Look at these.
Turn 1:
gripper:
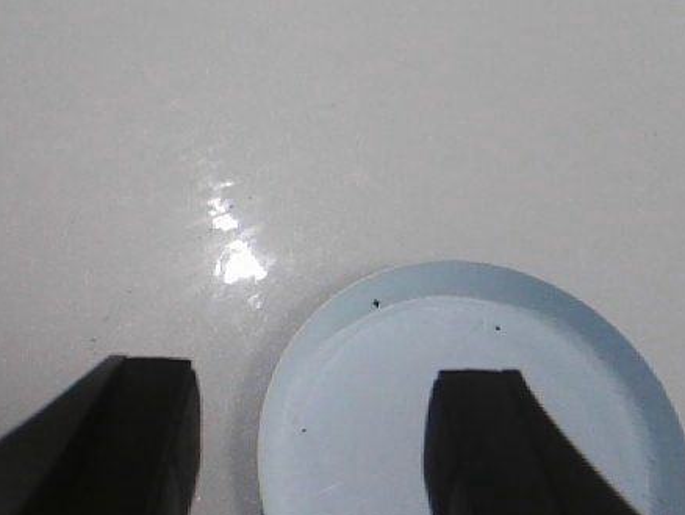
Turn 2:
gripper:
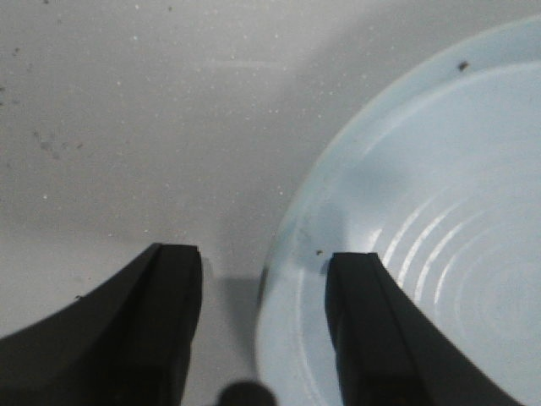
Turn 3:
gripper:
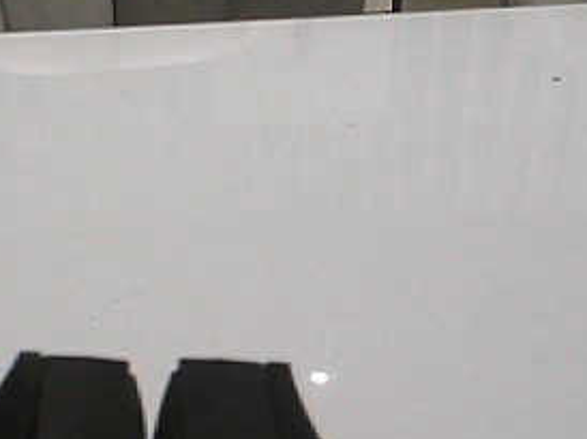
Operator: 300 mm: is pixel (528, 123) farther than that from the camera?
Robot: yes
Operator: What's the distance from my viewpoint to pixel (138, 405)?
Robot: approximately 105 mm
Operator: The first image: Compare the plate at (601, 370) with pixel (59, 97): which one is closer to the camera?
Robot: the plate at (601, 370)
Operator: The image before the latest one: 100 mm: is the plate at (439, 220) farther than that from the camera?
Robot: yes
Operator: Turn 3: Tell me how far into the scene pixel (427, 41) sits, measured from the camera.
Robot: approximately 831 mm
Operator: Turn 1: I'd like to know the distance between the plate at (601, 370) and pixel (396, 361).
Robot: approximately 99 mm
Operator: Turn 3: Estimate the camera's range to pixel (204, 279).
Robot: approximately 500 mm
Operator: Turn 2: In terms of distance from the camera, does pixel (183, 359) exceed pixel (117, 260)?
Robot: no
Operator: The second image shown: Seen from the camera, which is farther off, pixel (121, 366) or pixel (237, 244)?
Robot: pixel (237, 244)
